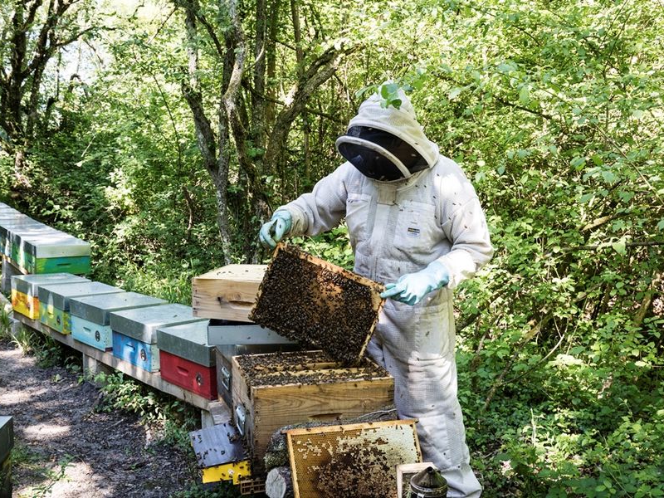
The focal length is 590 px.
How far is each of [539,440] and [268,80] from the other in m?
5.52

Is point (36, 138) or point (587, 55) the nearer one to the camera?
point (587, 55)

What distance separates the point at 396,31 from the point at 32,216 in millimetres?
8510

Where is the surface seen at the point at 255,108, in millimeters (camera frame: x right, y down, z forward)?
(-992, -1817, 7566)

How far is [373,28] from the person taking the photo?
5754 mm

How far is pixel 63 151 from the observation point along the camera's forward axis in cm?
1198

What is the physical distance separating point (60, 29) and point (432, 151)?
9414 millimetres

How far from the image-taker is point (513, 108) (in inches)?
186

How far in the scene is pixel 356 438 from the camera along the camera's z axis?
7.22 ft

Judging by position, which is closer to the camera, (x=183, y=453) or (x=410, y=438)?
(x=410, y=438)

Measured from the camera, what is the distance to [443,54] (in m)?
4.97

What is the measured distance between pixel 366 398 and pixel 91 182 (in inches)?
392

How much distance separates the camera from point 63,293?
17.6 feet

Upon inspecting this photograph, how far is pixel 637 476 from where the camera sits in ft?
9.34

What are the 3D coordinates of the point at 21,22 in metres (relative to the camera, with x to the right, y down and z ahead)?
(-5.67, -4.13, 10.62)

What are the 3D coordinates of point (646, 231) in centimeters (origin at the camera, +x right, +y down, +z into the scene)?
(248, -13, 467)

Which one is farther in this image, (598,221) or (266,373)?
(598,221)

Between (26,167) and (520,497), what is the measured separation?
11173 millimetres

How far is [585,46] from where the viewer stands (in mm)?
4510

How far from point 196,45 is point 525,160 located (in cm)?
378

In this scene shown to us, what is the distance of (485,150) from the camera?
218 inches

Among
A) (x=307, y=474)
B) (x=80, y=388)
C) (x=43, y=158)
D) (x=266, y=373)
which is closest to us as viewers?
(x=307, y=474)

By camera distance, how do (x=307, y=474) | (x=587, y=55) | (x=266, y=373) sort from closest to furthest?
(x=307, y=474) < (x=266, y=373) < (x=587, y=55)
